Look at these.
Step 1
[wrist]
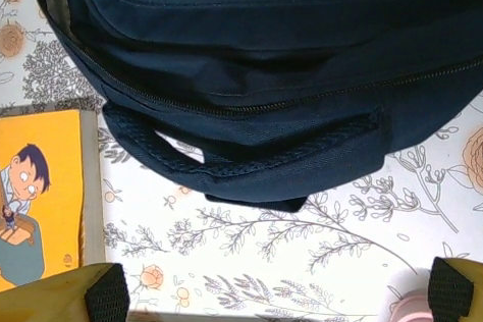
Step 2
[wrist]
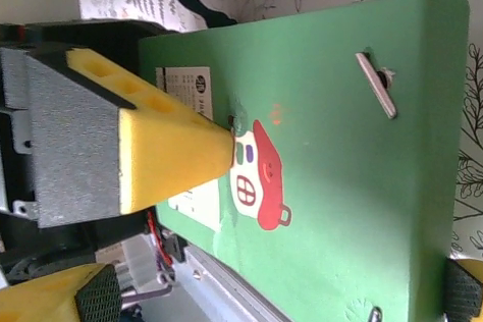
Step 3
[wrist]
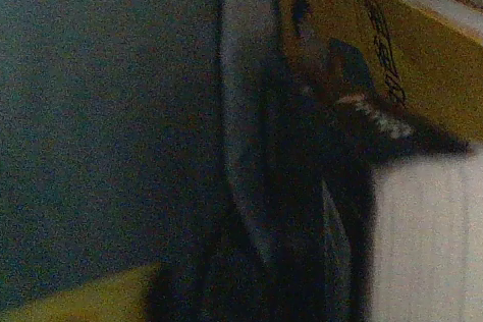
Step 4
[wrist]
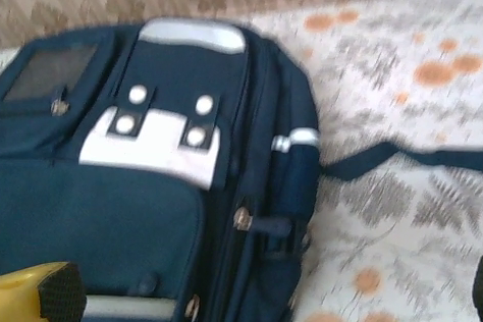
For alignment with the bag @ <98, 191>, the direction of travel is left.
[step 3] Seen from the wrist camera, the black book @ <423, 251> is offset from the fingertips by 16 mm to the right.
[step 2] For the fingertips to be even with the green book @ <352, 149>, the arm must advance 11 mm.
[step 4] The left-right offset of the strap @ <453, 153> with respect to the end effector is 172 mm to the right.
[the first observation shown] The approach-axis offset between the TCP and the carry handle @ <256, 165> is 95 mm.
